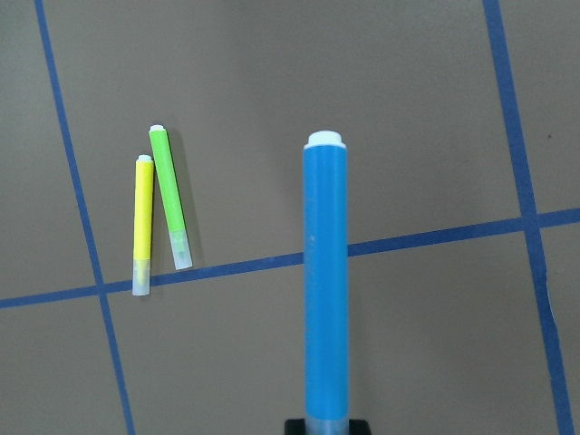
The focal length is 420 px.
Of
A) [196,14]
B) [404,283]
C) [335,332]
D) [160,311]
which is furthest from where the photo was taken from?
[160,311]

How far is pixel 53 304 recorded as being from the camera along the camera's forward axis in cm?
45.3

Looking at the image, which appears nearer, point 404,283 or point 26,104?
point 404,283

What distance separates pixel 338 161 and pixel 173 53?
0.302 metres

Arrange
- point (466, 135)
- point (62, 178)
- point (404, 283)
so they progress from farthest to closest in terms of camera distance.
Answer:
1. point (62, 178)
2. point (404, 283)
3. point (466, 135)

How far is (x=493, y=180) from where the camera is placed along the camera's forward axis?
11.93 inches

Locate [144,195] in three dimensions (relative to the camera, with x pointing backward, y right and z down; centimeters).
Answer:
(-38.9, -13.5, -1.9)

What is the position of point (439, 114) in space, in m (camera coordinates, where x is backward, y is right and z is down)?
(-0.311, 0.111, -0.076)

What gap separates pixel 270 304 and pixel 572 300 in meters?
0.229

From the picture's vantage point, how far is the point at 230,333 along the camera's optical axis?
0.384m

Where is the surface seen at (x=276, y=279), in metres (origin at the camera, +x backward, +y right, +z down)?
(-0.365, -0.012, 0.055)

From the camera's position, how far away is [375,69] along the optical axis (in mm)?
323

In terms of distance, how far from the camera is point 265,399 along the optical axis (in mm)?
378

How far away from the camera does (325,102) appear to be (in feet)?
1.109

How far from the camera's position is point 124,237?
41.5cm

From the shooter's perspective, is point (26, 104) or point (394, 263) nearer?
point (394, 263)

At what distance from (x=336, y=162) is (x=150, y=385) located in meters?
0.374

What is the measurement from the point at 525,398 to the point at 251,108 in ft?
1.023

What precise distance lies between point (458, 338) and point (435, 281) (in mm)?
47

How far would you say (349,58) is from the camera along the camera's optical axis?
1.081 ft

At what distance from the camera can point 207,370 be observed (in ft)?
1.300

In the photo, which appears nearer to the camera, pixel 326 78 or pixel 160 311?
pixel 326 78

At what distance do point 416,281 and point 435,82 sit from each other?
0.151 m
